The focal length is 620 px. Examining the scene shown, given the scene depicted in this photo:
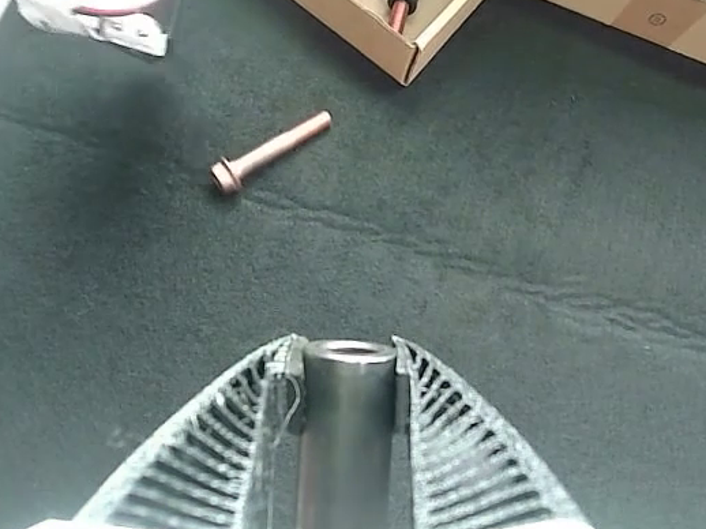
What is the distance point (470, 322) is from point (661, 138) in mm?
183

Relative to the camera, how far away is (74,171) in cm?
35.0

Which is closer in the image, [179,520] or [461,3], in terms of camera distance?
[179,520]

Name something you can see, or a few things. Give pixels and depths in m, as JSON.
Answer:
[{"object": "dark metal sleeve", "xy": [344, 441], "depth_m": 0.127}]

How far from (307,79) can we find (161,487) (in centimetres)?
32.7

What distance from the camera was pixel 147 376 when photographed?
12.69 inches

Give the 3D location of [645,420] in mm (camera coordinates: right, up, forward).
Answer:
(164, -87, 348)

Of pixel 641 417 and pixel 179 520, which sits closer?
pixel 179 520

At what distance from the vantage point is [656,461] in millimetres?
342

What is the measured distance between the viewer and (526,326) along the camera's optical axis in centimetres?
35.5

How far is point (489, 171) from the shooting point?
38.1cm

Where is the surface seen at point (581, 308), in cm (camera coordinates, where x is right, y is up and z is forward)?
(13.4, -2.6, 36.2)

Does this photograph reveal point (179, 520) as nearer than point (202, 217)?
Yes

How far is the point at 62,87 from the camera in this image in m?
0.363

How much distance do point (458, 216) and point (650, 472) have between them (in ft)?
0.580

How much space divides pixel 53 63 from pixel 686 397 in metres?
0.414

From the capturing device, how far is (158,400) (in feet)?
1.048

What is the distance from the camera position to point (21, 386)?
0.314m
